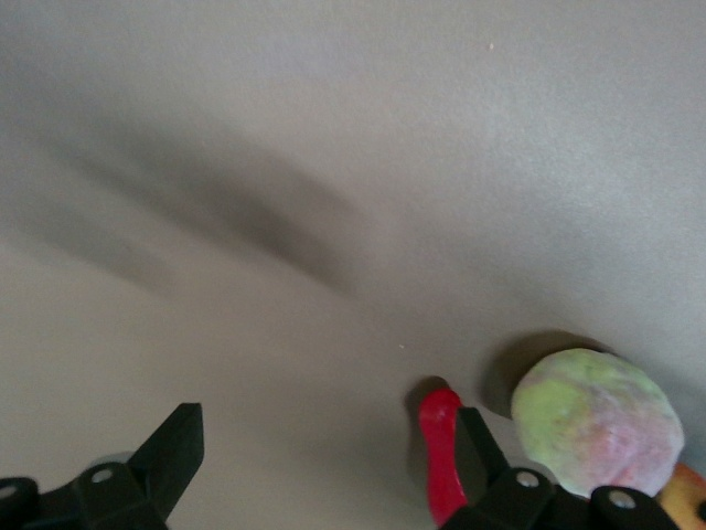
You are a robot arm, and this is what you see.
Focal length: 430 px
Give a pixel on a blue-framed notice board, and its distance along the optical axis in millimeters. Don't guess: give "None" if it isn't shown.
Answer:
None
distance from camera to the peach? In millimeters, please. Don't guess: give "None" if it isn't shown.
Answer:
about 200mm
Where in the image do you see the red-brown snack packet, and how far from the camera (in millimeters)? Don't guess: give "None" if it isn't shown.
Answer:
None
